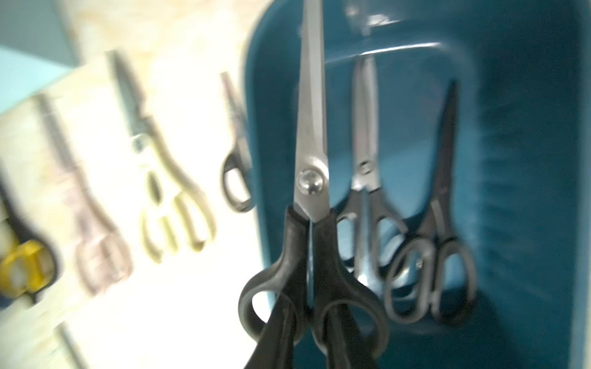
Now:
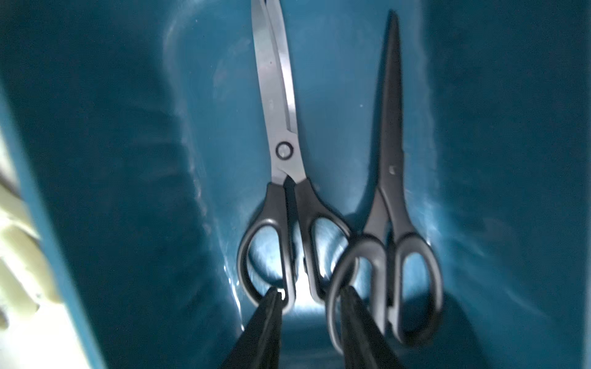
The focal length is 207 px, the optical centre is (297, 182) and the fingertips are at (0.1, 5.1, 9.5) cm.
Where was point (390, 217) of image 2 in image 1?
[436, 226]
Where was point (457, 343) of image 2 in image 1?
[485, 327]
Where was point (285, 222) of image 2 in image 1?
[359, 218]
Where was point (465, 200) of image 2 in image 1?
[500, 217]
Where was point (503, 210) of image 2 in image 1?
[526, 228]
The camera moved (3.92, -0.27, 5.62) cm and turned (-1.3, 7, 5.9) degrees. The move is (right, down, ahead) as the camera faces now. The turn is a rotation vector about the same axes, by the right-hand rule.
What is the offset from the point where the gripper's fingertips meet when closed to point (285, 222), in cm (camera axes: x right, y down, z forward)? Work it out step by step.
In image 1: (359, 218)
Lens distortion: small
Without the rotation = (359, 218) rotated by (1.3, -7, -5.9) degrees = (335, 207)
Shift in x = 335 − 285 = 50 px
Pixels from centre = 335 − 297 = 38 px
Depth = (focal length × move right − pixels from centre × move ahead) ÷ shift = (207 × 3.92 − 38 × 5.62) ÷ 50 = (811.44 − 213.56) ÷ 50 = 597.88 ÷ 50 = 12.0 cm
Right of the camera = (x − centre x) × depth ÷ focal length = (285 − 297) × 12.0 ÷ 207 = -0.7 cm
Down from the camera = (y − centre y) × depth ÷ focal length = (222 − 182) × 12.0 ÷ 207 = 2.3 cm
From the fingertips = (right, down, depth) − fingertips = (-0.7, 2.3, 12.0) − (0.1, 5.1, 9.5) = (-0.8, -2.8, 2.5) cm
Would the fingertips close on that exact spot? no
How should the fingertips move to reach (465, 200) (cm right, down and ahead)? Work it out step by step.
In image 1: (500, 217)
Lens distortion: small
Without the rotation = (500, 217) rotated by (1.3, -7, -5.9) degrees = (457, 191)
Shift in y = 191 − 200 = -9 px, too small to triangulate
Depth by eye ≈ 10.5 cm
Right of the camera = (x − centre x) × depth ÷ focal length = (465 − 297) × 10.5 ÷ 207 = 8.5 cm
Down from the camera = (y − centre y) × depth ÷ focal length = (200 − 182) × 10.5 ÷ 207 = 0.9 cm
From the fingertips = (right, down, depth) − fingertips = (8.5, 0.9, 10.5) − (0.1, 5.1, 9.5) = (8.4, -4.2, 1.0) cm
Would the fingertips close on that exact spot? no
